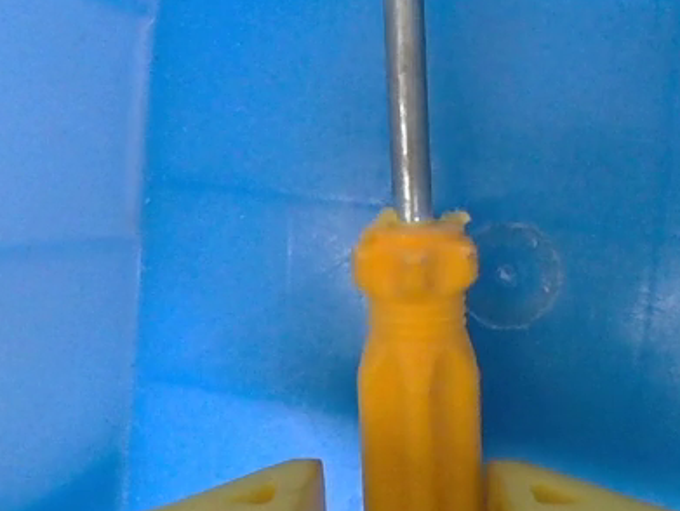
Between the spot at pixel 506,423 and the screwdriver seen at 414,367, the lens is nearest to the screwdriver seen at 414,367.
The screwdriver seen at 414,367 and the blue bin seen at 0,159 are 6.0 cm apart.
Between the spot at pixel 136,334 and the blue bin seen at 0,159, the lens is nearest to the blue bin seen at 0,159.
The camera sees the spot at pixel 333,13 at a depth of 10.8 cm.
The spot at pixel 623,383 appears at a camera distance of 10.0 cm.
